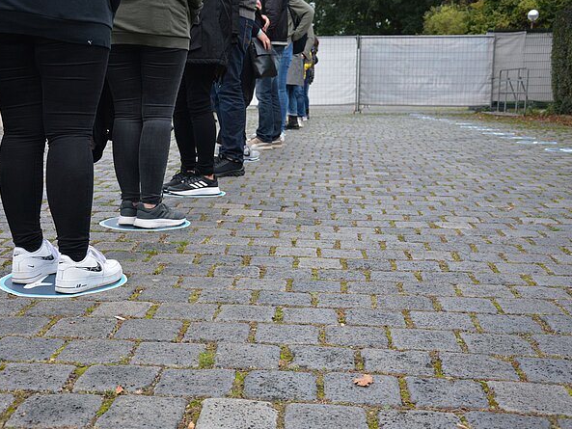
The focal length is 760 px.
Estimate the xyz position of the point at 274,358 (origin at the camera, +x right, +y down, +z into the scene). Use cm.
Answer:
(-4, 49, 257)

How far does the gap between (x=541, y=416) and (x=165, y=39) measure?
116 inches

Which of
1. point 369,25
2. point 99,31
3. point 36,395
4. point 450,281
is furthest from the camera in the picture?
point 369,25

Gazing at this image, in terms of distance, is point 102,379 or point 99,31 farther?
point 99,31

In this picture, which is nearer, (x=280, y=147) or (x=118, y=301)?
(x=118, y=301)

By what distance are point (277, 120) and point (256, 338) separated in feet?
24.1

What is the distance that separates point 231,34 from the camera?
5837mm

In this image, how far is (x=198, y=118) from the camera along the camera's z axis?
561cm

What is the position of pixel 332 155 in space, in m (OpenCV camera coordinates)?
(0.54, -0.69, 8.97)

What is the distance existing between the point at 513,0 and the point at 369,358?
2425cm

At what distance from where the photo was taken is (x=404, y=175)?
7.20m

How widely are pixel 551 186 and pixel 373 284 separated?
3.64m

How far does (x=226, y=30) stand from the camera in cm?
562

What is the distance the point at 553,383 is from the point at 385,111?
1957cm

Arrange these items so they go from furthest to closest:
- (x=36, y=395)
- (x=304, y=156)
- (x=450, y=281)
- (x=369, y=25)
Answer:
(x=369, y=25), (x=304, y=156), (x=450, y=281), (x=36, y=395)

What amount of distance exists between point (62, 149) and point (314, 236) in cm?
183

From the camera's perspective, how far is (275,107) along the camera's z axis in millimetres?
9646

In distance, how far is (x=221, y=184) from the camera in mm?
6474

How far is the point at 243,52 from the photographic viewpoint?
6469 millimetres

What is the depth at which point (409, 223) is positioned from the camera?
496 centimetres

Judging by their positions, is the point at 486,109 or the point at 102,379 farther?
the point at 486,109

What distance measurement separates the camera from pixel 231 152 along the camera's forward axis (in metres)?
6.88

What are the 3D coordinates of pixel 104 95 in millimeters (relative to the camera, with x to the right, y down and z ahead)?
(-1087, -711, 4519)
